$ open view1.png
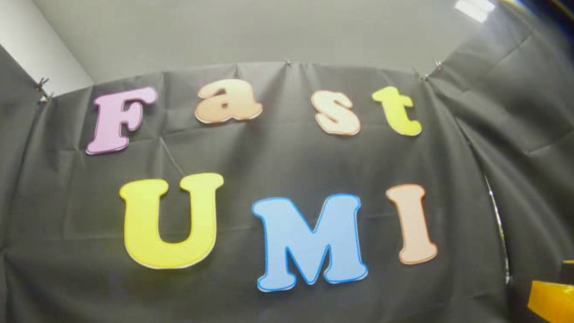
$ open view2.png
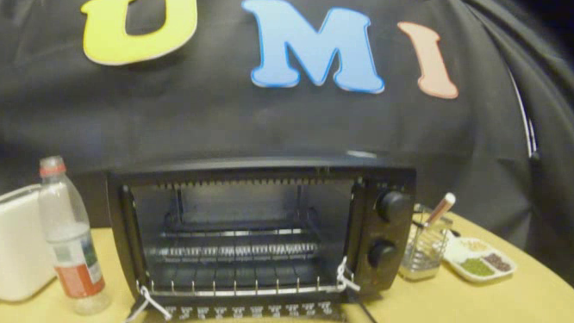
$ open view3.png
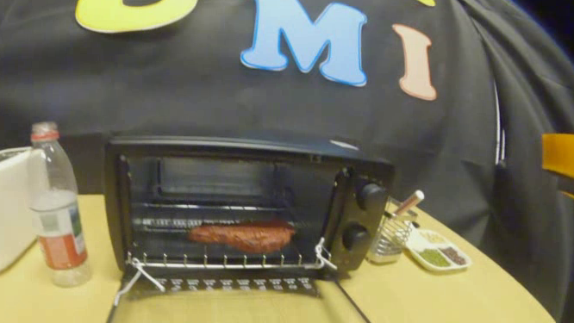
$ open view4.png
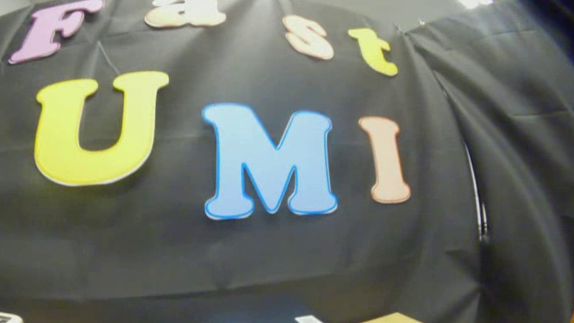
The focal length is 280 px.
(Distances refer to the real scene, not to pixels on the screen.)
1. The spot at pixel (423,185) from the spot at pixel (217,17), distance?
986 millimetres
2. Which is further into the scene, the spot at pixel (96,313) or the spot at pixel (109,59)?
The spot at pixel (109,59)
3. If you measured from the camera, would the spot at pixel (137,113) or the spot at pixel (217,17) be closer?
The spot at pixel (137,113)
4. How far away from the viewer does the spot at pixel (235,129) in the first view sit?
1022 millimetres
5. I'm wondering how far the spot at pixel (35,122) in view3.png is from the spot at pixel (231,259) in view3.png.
597 millimetres
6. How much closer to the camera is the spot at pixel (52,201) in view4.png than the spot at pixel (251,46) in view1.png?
2022 millimetres
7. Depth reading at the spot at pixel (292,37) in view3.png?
658 millimetres
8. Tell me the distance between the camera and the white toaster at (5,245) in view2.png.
221 millimetres
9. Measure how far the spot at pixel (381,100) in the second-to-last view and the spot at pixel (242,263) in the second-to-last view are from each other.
673 millimetres
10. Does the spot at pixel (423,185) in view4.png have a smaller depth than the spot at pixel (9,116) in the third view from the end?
No
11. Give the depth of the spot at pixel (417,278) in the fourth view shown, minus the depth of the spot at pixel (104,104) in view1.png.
-225 millimetres
